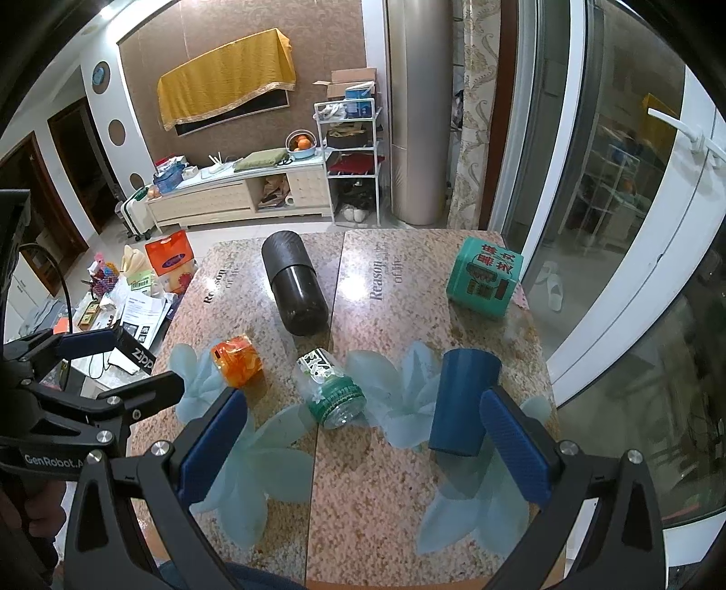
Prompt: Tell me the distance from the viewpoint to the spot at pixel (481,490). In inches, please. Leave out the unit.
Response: 10.1

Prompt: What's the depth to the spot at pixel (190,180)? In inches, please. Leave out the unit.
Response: 68.3

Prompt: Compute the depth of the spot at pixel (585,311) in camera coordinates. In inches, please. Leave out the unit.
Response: 48.1

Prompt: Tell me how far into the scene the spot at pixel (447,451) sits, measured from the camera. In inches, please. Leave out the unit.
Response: 10.6

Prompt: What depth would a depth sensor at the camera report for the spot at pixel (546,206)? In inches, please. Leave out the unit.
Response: 33.0

